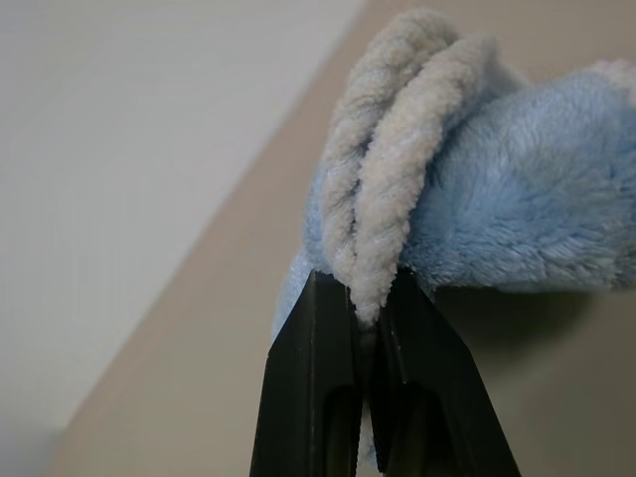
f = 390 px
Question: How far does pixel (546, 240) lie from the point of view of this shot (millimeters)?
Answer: About 69 mm

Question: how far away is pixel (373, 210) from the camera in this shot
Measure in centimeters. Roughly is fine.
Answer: About 7 cm

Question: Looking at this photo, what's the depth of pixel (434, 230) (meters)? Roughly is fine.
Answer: About 0.08 m

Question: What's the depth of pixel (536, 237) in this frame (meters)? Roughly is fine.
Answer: About 0.07 m

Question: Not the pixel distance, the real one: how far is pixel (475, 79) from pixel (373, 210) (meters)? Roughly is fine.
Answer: About 0.03 m

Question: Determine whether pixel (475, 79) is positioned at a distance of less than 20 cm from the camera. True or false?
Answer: True

